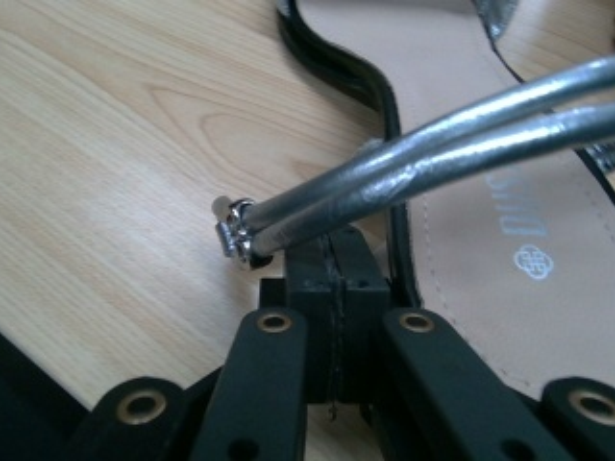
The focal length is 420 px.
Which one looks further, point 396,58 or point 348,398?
point 396,58

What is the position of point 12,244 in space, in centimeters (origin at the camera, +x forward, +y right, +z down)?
(13.1, -9.7, 0.5)

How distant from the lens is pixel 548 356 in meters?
0.074

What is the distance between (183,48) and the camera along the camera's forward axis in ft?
0.598

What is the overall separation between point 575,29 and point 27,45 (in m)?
0.254

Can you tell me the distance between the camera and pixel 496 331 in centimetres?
7.8

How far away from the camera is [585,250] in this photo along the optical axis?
10.1 centimetres

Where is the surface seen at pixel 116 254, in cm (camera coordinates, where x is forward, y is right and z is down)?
(13.2, -6.2, 0.8)

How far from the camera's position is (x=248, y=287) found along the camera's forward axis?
0.426ft

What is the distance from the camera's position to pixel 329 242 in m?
0.097

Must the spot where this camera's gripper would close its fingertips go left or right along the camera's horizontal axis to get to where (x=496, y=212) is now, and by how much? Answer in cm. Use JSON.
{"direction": "right", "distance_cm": 4.6}

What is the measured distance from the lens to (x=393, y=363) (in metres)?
0.067

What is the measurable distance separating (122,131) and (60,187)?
0.031m

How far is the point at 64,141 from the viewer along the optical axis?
15.2 cm

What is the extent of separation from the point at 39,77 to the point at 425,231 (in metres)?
0.168

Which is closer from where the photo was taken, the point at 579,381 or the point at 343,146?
the point at 579,381

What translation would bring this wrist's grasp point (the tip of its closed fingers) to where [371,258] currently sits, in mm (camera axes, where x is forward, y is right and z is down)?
(-23, 11, 0)

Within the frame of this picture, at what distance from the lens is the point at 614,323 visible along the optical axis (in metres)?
0.090

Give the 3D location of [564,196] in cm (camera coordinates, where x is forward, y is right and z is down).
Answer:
(10.8, 6.4, -0.8)

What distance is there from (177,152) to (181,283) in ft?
0.172

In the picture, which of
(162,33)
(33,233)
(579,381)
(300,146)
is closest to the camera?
(579,381)

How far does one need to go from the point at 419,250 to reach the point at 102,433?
0.236ft

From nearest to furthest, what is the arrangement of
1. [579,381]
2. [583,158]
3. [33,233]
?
[579,381]
[583,158]
[33,233]

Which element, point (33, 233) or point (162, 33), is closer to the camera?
point (33, 233)

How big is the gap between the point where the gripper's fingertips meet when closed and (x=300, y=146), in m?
0.060

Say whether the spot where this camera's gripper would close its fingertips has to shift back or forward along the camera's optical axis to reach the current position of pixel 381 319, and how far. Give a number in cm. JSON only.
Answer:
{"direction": "back", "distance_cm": 3.9}
